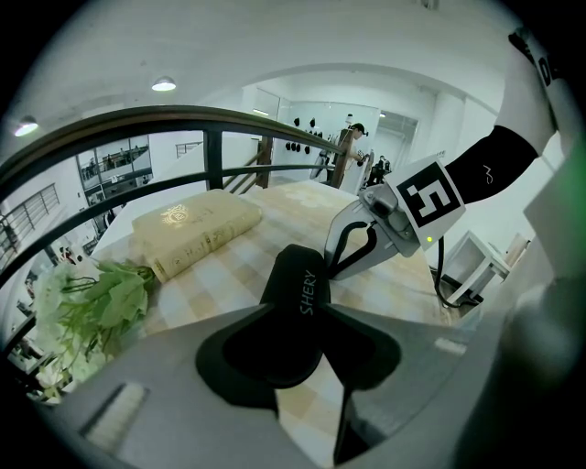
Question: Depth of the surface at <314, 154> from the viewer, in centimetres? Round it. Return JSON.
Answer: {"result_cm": 348}

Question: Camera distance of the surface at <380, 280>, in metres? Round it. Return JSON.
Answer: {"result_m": 0.22}

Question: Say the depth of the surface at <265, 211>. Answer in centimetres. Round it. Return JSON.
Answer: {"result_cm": 36}

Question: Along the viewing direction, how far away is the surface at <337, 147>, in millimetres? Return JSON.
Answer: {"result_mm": 1230}

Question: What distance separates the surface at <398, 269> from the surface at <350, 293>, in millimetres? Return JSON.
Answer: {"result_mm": 149}

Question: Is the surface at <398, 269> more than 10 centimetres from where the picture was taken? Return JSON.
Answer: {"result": true}

